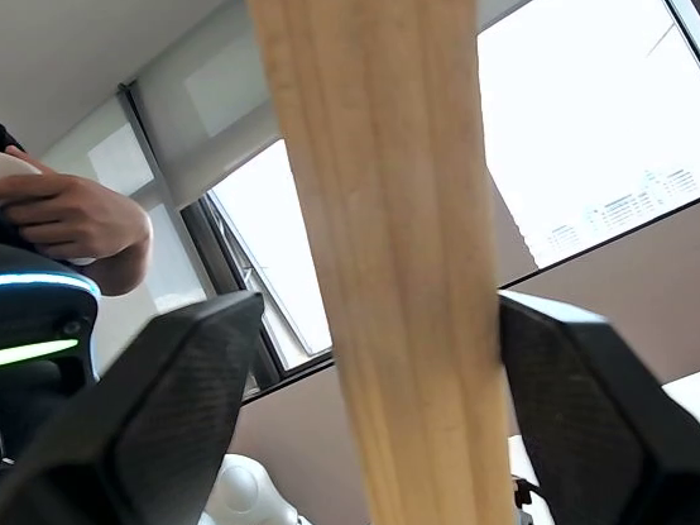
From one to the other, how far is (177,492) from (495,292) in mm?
72

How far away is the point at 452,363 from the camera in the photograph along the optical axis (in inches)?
3.39

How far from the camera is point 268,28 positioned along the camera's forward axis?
3.07 inches

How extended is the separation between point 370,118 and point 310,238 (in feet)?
0.088

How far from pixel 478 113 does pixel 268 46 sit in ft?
0.141

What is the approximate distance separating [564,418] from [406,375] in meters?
0.034

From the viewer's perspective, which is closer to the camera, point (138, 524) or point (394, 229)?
point (138, 524)

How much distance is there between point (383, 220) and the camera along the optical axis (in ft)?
0.265

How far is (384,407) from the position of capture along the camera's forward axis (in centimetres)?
8.9

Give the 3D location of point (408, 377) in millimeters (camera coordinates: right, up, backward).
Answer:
(14, -27, -87)

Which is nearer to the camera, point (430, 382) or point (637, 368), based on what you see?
point (637, 368)

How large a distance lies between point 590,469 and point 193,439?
0.067 m

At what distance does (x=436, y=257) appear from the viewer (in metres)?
0.081

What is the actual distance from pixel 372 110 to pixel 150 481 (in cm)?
7.4

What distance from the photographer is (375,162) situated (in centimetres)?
7.9

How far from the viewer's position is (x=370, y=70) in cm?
7.5

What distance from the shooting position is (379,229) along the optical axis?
0.081m

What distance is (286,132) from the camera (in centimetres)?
8.2

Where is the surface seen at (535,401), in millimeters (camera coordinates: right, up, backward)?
(38, -28, -75)

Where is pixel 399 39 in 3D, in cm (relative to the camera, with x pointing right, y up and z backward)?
(0.9, 4.1, -7.4)
